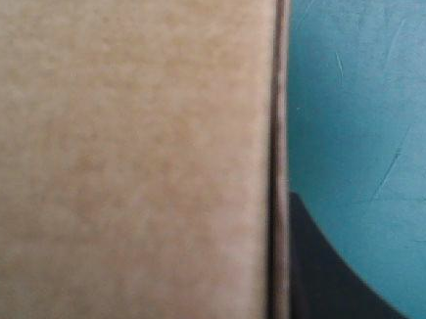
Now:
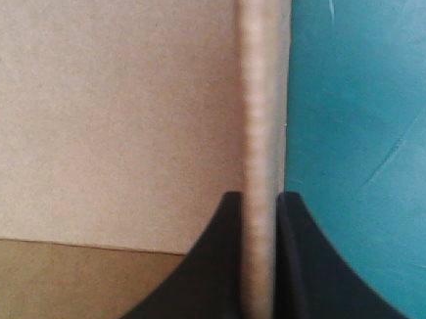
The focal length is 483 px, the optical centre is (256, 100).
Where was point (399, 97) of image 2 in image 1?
[393, 119]
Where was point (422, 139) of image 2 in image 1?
[414, 146]
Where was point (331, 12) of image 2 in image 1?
[338, 67]
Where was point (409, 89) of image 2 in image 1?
[399, 112]
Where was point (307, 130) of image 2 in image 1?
[333, 151]
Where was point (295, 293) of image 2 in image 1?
on the gripper
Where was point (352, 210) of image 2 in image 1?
[374, 207]
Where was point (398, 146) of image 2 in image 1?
[398, 153]
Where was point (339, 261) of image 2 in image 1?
on the gripper
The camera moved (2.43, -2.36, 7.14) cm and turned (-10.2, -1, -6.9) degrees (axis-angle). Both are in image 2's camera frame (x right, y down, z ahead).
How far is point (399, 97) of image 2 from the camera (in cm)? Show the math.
Same point in image 1: (393, 119)
Lens distortion: small
Without the rotation = (393, 119) rotated by (10.2, 1, 6.9) degrees = (405, 50)
Parallax in y = 50 − 97 = -47 px
Pixels from centre = 50 − 100 = -50 px
Depth = (focal length × move down − pixels from centre × move ahead) ÷ parallax = (483 × (-2.36) − (-50) × 7.14) ÷ (-47) = (-1139.88 − (-357)) ÷ (-47) = -782.88 ÷ (-47) = 16.7 cm
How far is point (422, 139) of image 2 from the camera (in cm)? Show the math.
Same point in image 1: (414, 146)
Lens distortion: small
Without the rotation = (414, 146) rotated by (10.2, 1, 6.9) degrees = (421, 79)
Parallax in y = 79 − 139 = -60 px
Pixels from centre = 79 − 100 = -21 px
Depth = (focal length × move down − pixels from centre × move ahead) ÷ parallax = (483 × (-2.36) − (-21) × 7.14) ÷ (-60) = (-1139.88 − (-149.94)) ÷ (-60) = -989.94 ÷ (-60) = 16.5 cm
